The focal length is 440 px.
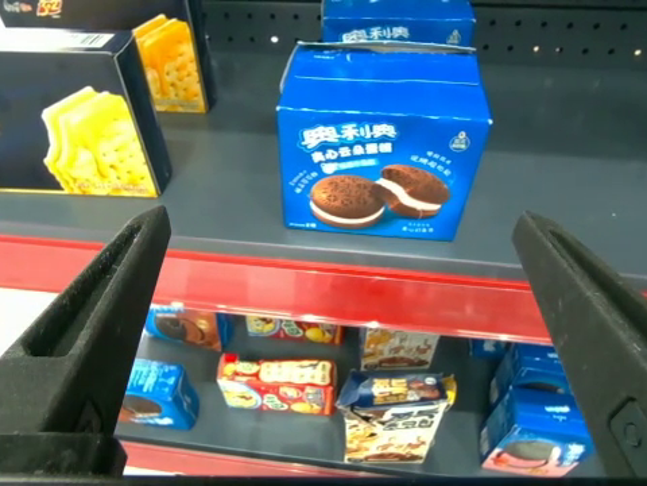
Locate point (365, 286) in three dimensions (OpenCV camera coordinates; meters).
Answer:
(0.025, 0.026, 0.261)

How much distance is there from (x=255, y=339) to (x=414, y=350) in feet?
0.740

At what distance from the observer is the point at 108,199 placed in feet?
0.941

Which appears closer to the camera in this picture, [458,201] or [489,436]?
[458,201]

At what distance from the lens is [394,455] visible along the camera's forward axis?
515mm

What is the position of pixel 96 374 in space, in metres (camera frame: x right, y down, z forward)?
(-0.042, 0.025, 0.080)

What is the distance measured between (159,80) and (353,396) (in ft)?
1.124

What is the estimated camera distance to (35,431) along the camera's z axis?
0.062 m

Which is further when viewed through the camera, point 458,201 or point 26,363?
point 458,201

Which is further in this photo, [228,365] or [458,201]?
[228,365]

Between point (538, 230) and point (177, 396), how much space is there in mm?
500

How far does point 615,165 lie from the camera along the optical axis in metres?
0.298

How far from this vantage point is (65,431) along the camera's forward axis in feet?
0.224

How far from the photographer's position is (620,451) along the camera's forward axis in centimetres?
8.2

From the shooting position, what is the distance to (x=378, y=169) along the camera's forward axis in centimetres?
23.5

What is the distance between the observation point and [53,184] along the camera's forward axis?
282 millimetres

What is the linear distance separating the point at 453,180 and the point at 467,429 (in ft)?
1.463
